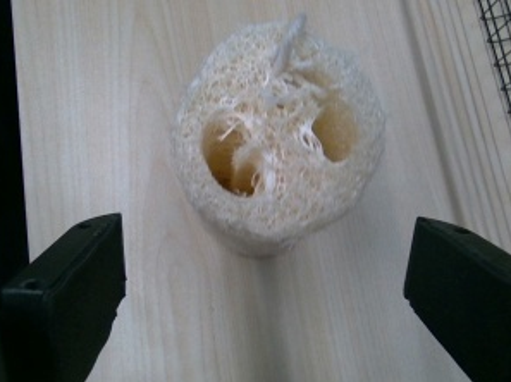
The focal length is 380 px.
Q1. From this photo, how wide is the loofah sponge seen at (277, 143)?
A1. It's about 6 cm across.

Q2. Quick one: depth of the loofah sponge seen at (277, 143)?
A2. That's 11 cm.

